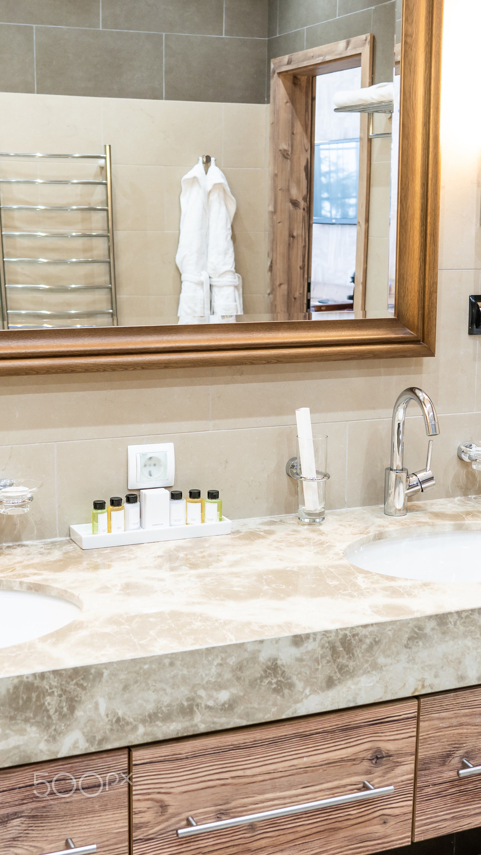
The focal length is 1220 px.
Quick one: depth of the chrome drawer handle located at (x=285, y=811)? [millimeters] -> About 1887 mm.
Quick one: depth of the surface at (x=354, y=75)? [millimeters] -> About 2297 mm.
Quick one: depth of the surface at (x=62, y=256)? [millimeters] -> About 2140 mm.
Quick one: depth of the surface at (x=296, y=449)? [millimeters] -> About 2384 mm.
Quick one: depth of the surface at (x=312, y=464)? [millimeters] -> About 2307 mm.
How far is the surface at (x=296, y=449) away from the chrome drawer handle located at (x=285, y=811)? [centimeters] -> About 74.3 cm.
